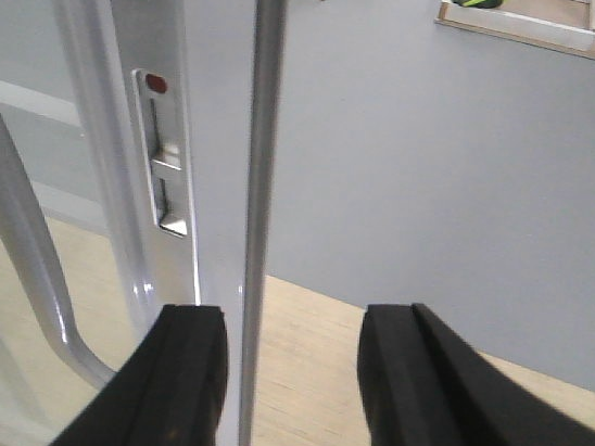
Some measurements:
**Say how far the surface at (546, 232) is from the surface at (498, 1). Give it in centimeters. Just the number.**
119.6

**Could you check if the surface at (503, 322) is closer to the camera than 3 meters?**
yes

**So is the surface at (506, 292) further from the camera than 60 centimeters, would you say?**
yes

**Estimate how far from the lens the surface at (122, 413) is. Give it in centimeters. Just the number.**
8.6

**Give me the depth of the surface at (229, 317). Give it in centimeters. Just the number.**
32.0

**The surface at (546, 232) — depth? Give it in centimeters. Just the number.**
152.7

